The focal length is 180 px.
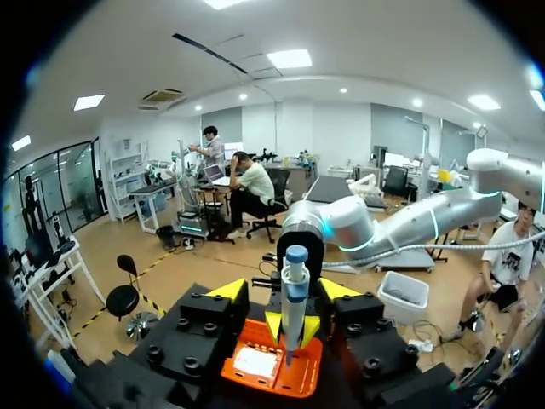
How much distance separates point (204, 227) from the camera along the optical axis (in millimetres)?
2334

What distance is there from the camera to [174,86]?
7.656 ft

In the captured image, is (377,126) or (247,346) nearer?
(247,346)

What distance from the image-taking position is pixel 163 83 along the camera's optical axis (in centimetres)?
206.7

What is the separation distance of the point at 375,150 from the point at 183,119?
5.851 metres

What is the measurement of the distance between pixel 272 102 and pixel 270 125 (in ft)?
2.350

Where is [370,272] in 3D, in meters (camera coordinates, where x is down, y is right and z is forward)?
(0.626, 0.948, 1.664)

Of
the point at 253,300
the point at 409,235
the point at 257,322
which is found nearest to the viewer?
the point at 409,235

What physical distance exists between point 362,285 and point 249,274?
1.131 m

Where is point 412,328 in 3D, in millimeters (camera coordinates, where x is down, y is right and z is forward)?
(924, 1052, 925)

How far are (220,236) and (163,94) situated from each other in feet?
10.185

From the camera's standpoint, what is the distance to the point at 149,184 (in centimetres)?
385.5

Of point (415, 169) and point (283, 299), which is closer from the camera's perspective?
point (283, 299)

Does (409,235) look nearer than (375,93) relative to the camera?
Yes

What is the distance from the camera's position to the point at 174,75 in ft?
6.262

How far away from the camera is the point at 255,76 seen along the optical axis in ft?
8.767

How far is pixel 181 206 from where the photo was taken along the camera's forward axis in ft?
12.049

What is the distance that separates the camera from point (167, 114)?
3790mm

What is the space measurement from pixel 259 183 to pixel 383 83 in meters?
2.908

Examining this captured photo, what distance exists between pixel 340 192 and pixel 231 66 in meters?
2.538

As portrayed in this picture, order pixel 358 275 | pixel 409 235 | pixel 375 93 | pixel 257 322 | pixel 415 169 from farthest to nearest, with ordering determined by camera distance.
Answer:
pixel 415 169 → pixel 375 93 → pixel 358 275 → pixel 257 322 → pixel 409 235

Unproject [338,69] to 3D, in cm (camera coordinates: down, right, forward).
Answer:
(-246.9, 99.5, 226.9)

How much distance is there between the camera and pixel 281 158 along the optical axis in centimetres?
482.6
